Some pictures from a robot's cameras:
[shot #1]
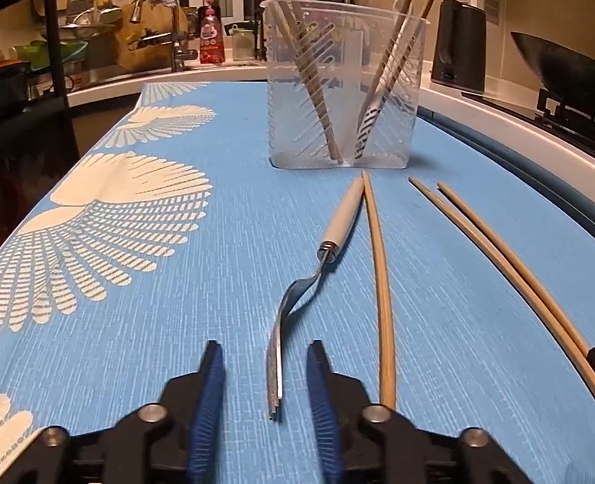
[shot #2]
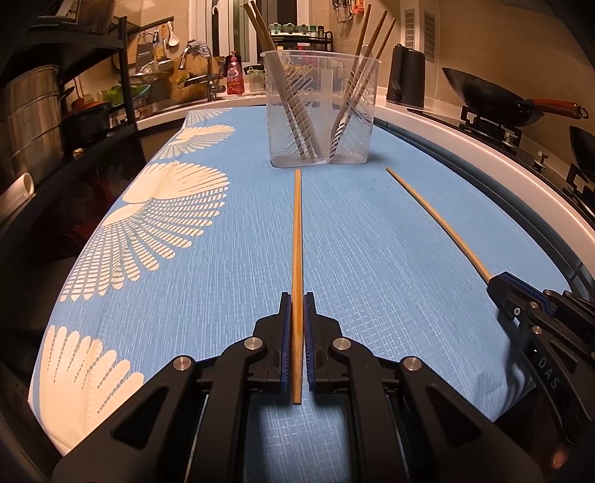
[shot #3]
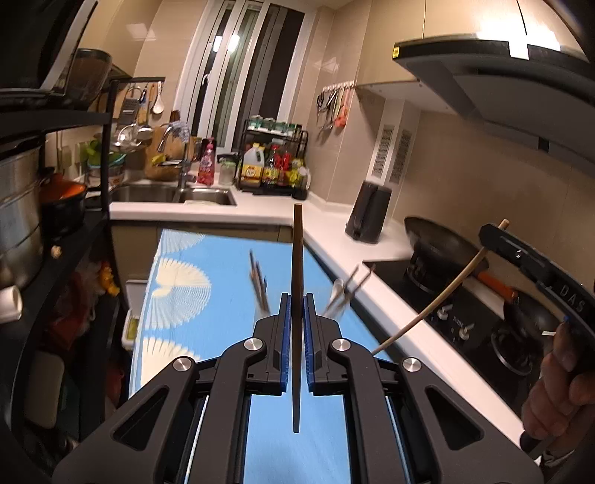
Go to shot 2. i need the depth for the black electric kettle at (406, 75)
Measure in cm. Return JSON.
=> {"result_cm": 58.7}
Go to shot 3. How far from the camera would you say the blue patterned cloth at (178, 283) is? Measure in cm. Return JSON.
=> {"result_cm": 51.0}
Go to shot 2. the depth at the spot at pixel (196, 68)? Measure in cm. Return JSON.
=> {"result_cm": 84.8}
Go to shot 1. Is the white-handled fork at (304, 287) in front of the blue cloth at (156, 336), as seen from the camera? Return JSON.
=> {"result": false}
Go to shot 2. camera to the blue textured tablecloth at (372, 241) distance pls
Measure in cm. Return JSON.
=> {"result_cm": 16.8}
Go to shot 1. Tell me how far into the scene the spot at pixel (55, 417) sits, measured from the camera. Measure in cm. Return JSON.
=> {"result_cm": 8.9}
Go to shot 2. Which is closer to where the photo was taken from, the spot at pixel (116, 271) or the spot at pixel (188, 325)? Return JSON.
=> {"result": "spot at pixel (188, 325)"}
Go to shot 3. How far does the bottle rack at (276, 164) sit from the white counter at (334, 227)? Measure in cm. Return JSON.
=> {"result_cm": 56.4}
